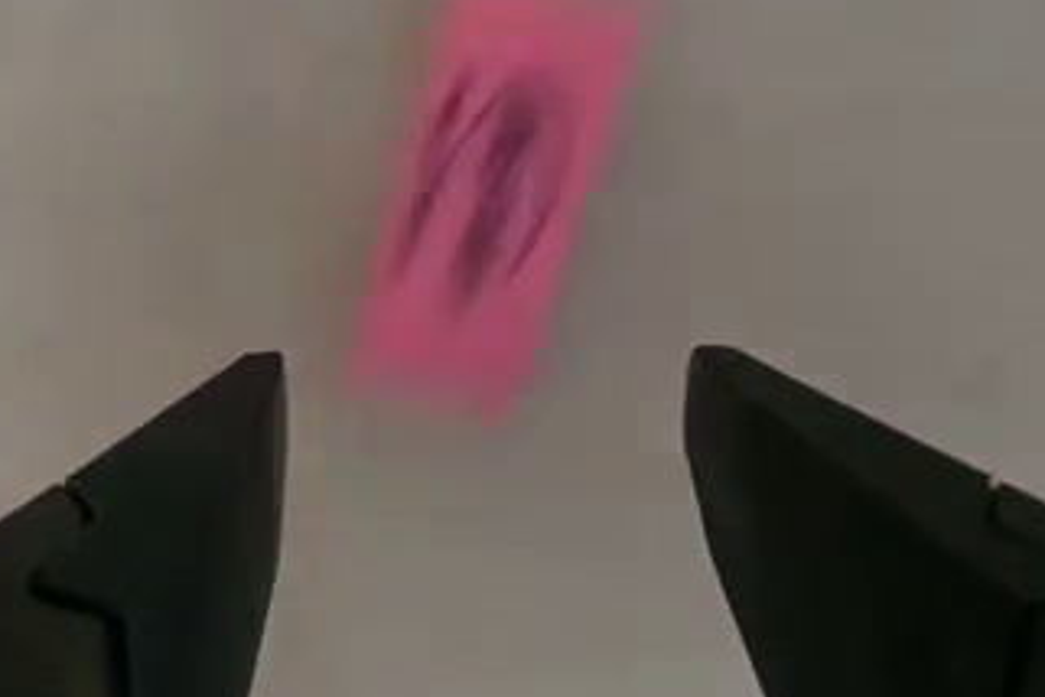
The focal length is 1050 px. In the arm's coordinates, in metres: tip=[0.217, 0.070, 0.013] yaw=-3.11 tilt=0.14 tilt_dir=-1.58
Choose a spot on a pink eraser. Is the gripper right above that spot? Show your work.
Pink eraser: pixel (493, 200)
Spot straight below the gripper: (466, 324)
Offset right in the image ≈ 0.003 m
Offset up in the image ≈ 0.015 m
Image right, in the arm's axes = (cos(yaw), sin(yaw)) = (cos(-3.11), sin(-3.11)) = (-1.000, -0.032)
Image up, in the arm's axes = (-sin(yaw), cos(yaw)) = (0.032, -1.000)
Move = offset right · image right + offset up · image up = 0.003 · (-1.000, -0.032) + 0.015 · (0.032, -1.000) = (-0.003, -0.015) m
Target = tip + move = (0.217, 0.070) + (-0.003, -0.015) = (0.214, 0.055) m
Length of the move = √((-0.003)² + (-0.015)²) = 0.015 m
Lined up (within 0.02 m)? 0.015 < 0.02, so yes
